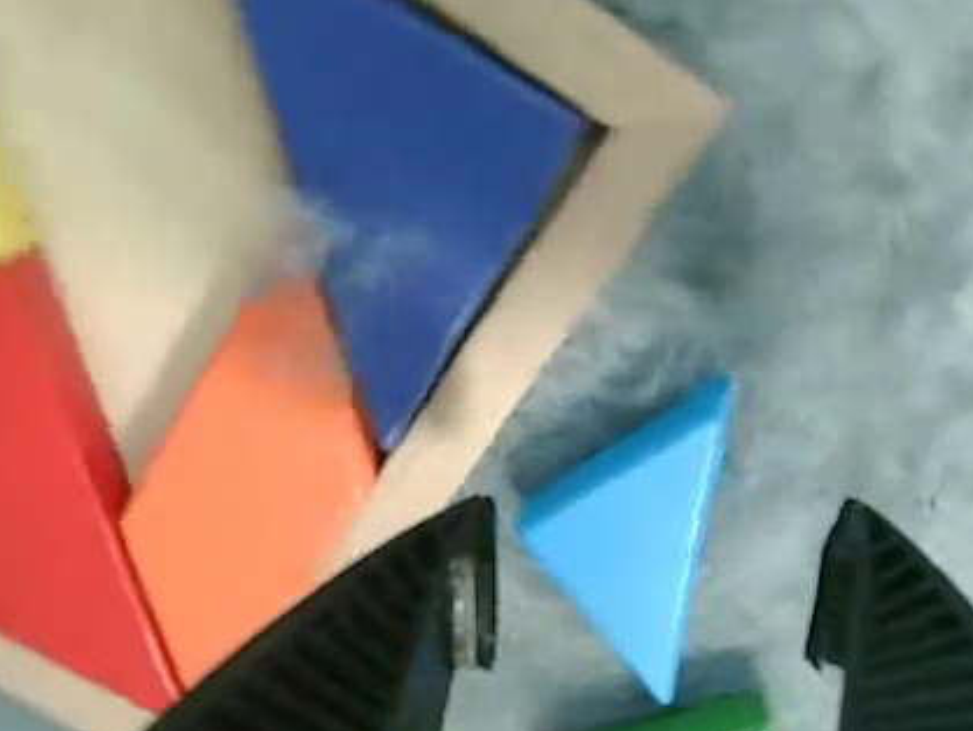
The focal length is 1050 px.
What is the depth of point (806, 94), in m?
0.128
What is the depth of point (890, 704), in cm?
9.1
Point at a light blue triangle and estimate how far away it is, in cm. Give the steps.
Pixel: (638, 510)
Opposite edges: (521, 502), (704, 541)
Size in pixels = √((704 − 521)² + (541 − 502)²) = 187 px
Real size ≈ 2.5 cm
Depth = focal length × real size ÷ size in pixels = 1050 × 2.5 ÷ 187 = 14.0 cm
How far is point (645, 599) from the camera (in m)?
0.142
